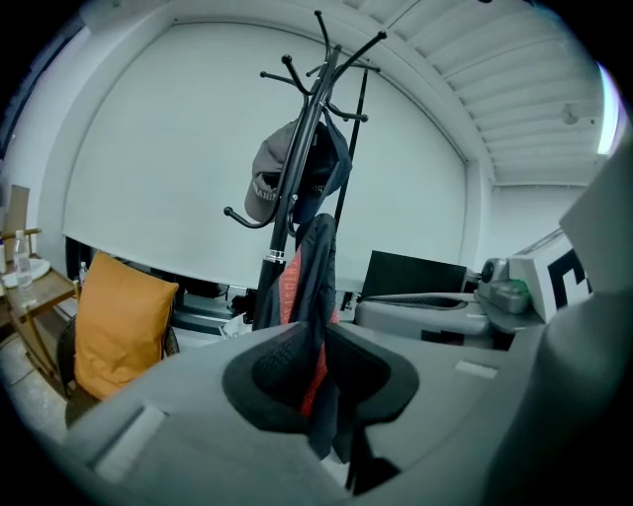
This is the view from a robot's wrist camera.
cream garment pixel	Not in frame
